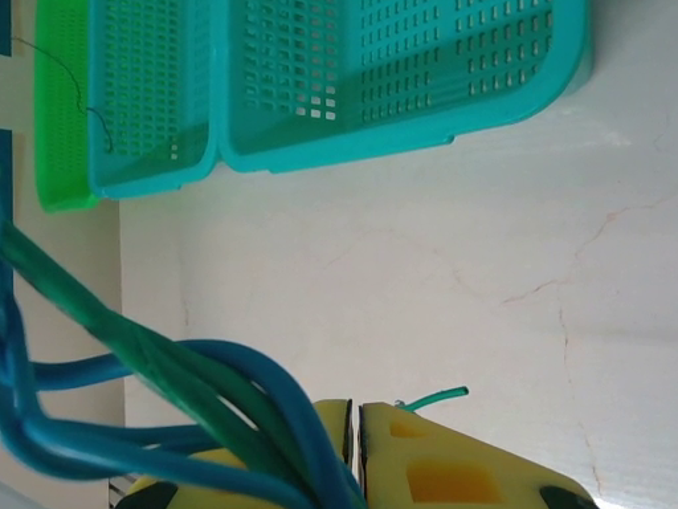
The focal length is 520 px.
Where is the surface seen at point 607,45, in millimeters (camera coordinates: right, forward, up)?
(148, 280, 115)

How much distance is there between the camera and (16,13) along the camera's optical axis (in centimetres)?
75.4

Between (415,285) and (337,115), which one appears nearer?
(415,285)

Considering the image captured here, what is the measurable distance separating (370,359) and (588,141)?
0.740 ft

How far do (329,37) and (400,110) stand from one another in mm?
94

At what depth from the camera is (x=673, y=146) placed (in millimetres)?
258

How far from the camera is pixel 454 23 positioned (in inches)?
13.66

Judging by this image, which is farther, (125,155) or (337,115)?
(125,155)

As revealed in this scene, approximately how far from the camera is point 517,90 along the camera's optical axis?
0.689 feet

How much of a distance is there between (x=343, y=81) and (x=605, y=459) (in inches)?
12.57

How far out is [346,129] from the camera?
417 mm

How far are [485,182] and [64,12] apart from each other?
2.370ft

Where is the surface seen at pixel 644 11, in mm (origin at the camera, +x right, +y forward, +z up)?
(162, 266, 129)

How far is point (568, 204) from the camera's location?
0.298 metres

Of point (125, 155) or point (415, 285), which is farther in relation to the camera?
point (125, 155)

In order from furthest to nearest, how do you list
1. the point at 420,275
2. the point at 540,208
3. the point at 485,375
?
1. the point at 420,275
2. the point at 485,375
3. the point at 540,208

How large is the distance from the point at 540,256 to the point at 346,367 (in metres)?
0.192

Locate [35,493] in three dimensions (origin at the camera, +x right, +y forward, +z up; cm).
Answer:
(-42.5, 73.9, -33.4)

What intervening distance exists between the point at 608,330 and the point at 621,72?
0.464 feet

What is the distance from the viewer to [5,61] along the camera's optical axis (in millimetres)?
742

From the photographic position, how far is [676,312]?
0.851ft

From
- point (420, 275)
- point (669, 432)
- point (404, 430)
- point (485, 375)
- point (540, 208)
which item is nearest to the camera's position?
point (404, 430)

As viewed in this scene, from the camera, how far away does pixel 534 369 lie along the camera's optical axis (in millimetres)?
315
